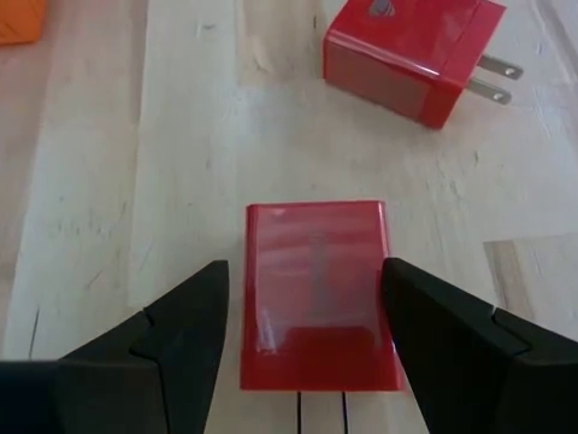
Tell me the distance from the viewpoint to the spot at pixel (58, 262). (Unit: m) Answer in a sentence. It's 0.149 m away.
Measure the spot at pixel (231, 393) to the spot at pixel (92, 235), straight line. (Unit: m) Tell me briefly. Straight line: 0.081 m.
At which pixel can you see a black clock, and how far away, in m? I don't see a black clock.
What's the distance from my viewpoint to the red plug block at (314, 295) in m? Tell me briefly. Estimated at 0.121 m.
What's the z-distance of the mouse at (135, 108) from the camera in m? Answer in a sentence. I'd need a view that shows the mouse, and this one doesn't.
